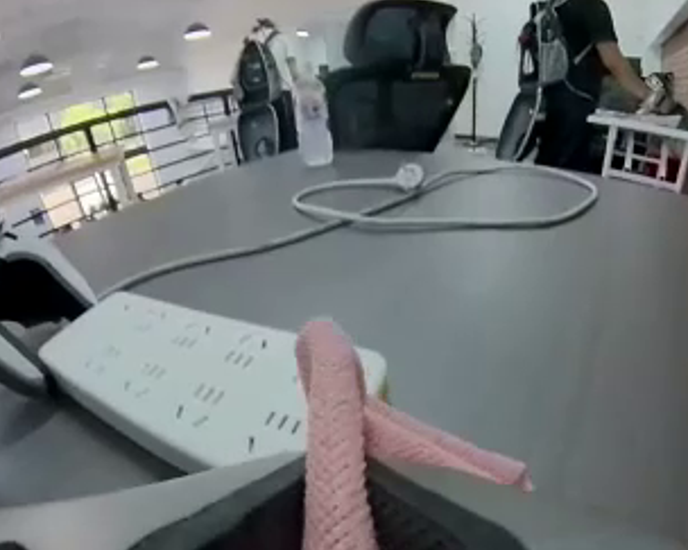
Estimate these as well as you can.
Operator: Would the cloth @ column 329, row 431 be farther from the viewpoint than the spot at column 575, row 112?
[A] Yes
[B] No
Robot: B
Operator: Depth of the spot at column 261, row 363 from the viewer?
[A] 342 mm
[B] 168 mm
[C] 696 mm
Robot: B
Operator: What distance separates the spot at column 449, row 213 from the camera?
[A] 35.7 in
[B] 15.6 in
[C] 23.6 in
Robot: B
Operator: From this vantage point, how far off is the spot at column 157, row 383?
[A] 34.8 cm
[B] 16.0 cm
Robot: B
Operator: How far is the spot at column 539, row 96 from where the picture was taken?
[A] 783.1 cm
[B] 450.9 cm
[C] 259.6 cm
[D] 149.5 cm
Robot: D
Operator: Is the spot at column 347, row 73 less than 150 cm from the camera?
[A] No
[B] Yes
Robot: B
